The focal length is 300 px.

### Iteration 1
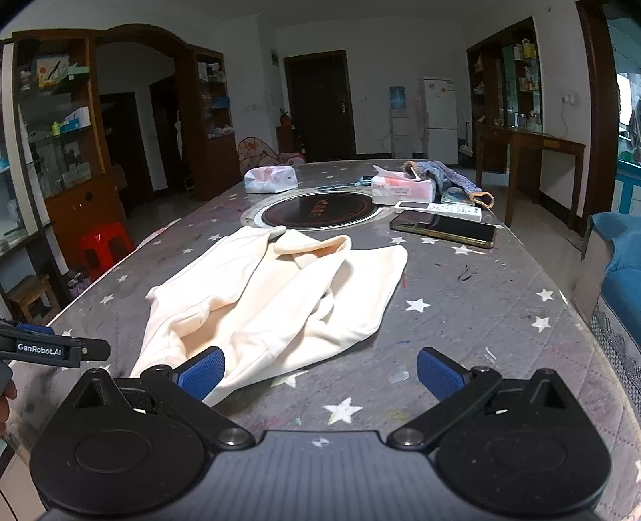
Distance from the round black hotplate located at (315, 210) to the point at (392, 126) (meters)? 4.499
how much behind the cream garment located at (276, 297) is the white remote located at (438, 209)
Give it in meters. 0.212
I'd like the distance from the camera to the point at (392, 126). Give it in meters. 4.265
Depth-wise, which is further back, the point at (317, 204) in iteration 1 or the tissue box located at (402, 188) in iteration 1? point at (317, 204) in iteration 1

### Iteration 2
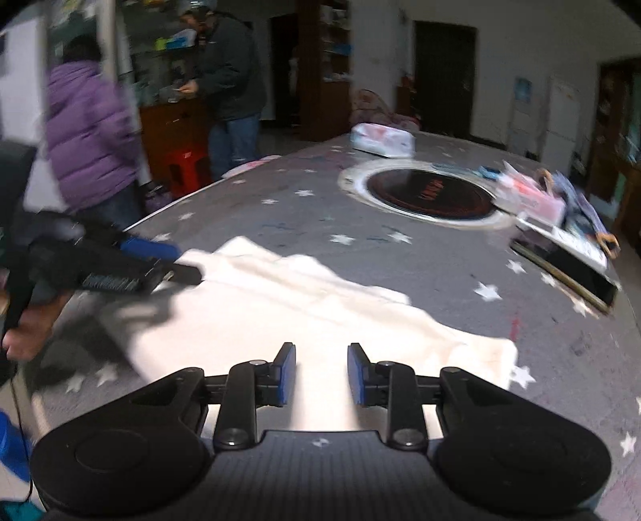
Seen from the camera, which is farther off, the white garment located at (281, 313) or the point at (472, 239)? point at (472, 239)
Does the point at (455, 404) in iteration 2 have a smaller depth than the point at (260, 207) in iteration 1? Yes
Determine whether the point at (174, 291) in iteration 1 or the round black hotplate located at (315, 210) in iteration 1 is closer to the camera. point at (174, 291) in iteration 1
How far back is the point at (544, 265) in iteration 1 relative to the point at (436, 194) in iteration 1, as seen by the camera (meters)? 0.942
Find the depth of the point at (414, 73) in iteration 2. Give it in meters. 3.686
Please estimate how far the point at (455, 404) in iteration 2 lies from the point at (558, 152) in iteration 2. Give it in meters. 4.670
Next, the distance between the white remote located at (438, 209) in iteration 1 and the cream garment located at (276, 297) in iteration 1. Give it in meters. 0.347
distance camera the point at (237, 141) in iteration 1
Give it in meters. 3.993
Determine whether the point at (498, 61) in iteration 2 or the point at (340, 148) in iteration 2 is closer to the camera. point at (340, 148) in iteration 2
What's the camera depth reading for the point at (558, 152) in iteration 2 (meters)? 2.870
